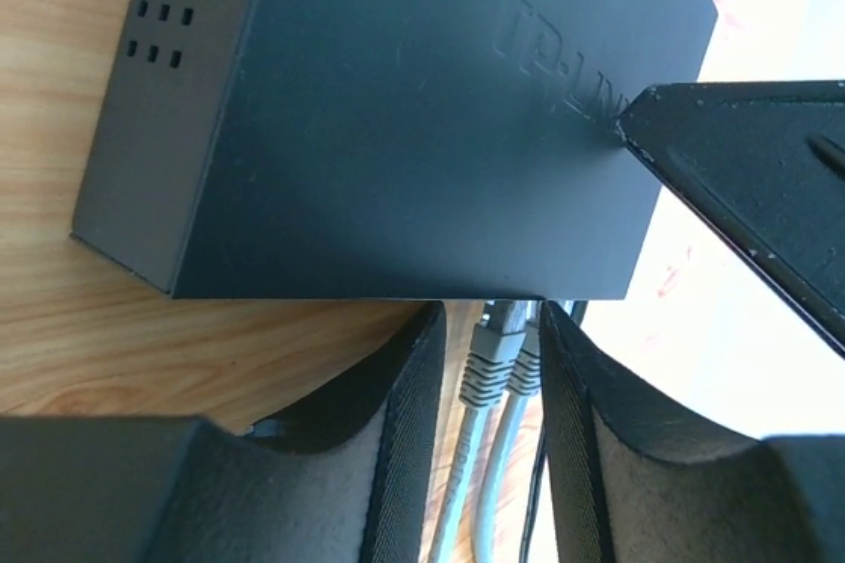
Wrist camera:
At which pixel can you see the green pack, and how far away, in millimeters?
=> I don't see any green pack in this image.
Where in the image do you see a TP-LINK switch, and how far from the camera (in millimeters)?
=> <393, 92>, 81 mm
